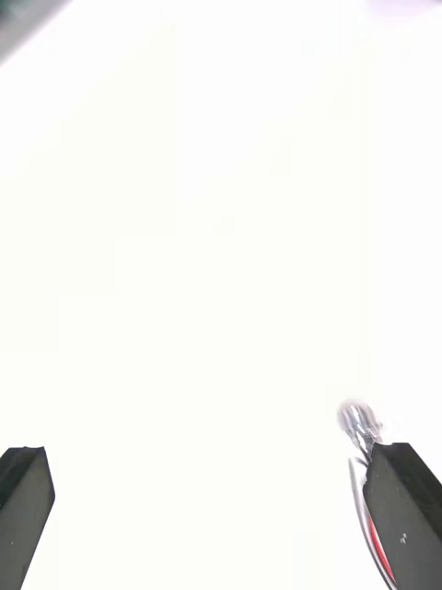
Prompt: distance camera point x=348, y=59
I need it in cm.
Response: 36 centimeters

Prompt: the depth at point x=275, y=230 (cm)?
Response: 34 centimeters

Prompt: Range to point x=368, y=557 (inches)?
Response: 11 inches

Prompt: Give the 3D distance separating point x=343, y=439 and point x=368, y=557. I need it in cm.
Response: 9 centimeters

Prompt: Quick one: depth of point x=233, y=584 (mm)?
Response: 300 millimeters

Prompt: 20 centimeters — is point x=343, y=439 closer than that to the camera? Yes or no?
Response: No

